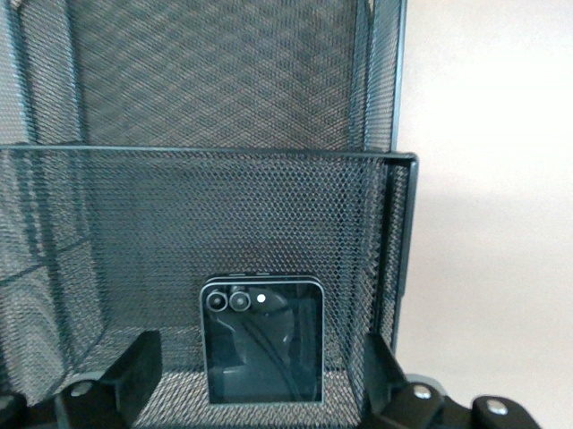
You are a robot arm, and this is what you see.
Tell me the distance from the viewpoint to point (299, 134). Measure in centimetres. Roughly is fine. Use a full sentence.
Along the camera's viewing axis, point (299, 134) is 31 centimetres out.
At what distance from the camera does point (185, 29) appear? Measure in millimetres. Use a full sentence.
In this image, the depth of point (185, 29) is roughly 286 millimetres.
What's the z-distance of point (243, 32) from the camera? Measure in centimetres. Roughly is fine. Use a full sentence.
In this image, the depth of point (243, 32) is roughly 29 centimetres.
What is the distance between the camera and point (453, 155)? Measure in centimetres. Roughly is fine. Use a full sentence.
Point (453, 155) appears at a camera distance of 32 centimetres.
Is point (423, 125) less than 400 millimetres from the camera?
Yep.
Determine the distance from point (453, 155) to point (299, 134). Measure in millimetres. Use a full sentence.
The distance of point (453, 155) from point (299, 134) is about 146 millimetres.
